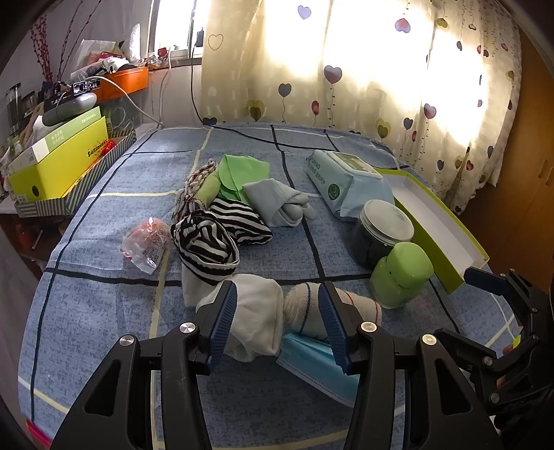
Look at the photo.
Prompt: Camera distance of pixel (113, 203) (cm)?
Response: 25.7 centimeters

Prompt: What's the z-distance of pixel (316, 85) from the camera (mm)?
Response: 548 millimeters

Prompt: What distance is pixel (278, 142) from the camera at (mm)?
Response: 499 millimeters

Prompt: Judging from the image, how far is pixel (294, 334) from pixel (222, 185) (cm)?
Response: 21.9 centimeters

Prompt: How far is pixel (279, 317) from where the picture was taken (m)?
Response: 0.151 meters

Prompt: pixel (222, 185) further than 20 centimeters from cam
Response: Yes

